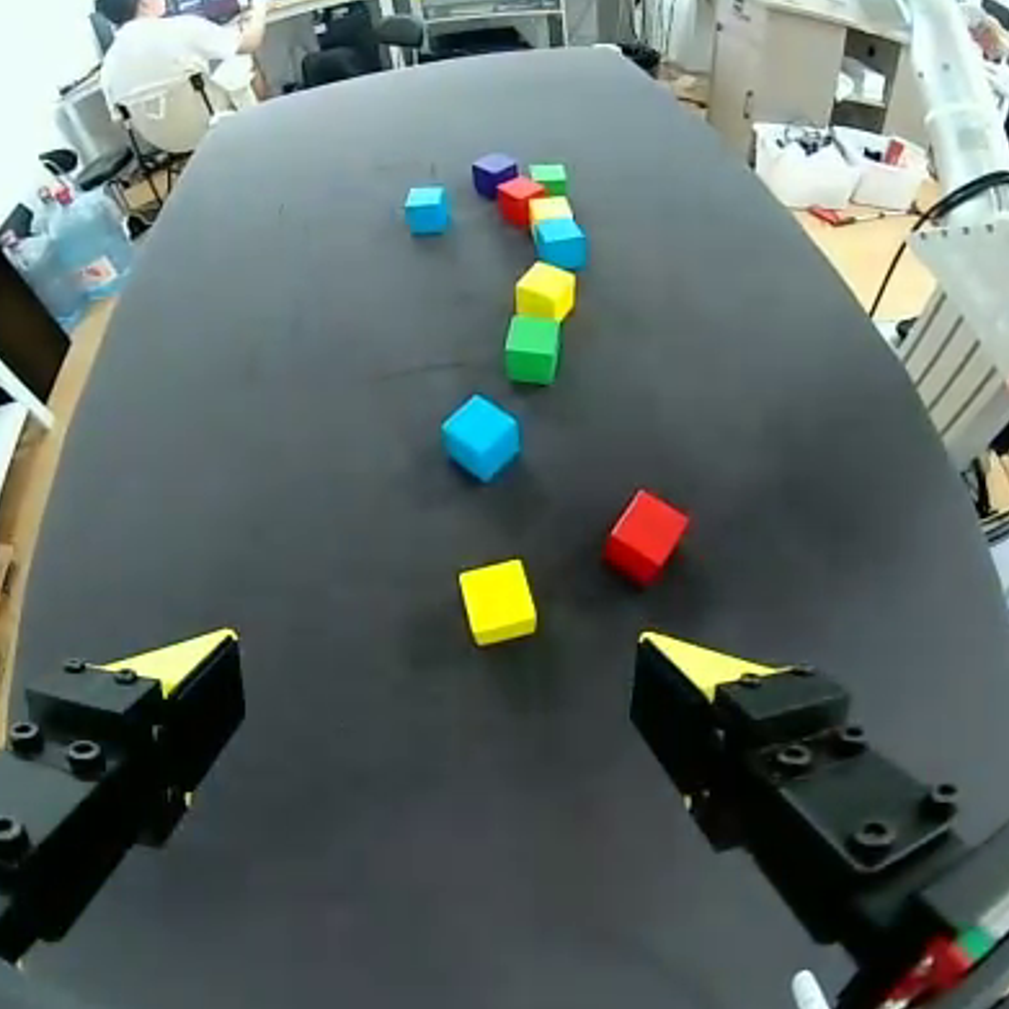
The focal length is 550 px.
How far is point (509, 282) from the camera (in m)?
0.400
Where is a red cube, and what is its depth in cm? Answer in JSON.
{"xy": [649, 532], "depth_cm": 24.8}
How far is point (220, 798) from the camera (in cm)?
22.7
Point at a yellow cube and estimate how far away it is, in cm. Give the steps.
Location: (499, 605)
Opposite edges: (489, 565), (507, 638)
Size in pixels = sqrt((507 - 489)^2 + (638 - 565)^2) = 75 px
Real size ≈ 3.5 cm
Depth = focal length * real size / size in pixels = 550 * 3.5 / 75 = 25.7 cm
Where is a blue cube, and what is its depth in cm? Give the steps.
Location: (481, 432)
Opposite edges: (456, 410), (507, 462)
Size in pixels = sqrt((507 - 456)^2 + (462 - 410)^2) = 73 px
Real size ≈ 4.0 cm
Depth = focal length * real size / size in pixels = 550 * 4.0 / 73 = 30.1 cm
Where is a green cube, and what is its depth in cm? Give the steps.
Location: (532, 339)
Opposite edges: (532, 318), (532, 383)
Size in pixels = 383 - 318 = 65 px
Real size ≈ 4.0 cm
Depth = focal length * real size / size in pixels = 550 * 4.0 / 65 = 33.8 cm
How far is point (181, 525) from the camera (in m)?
0.325
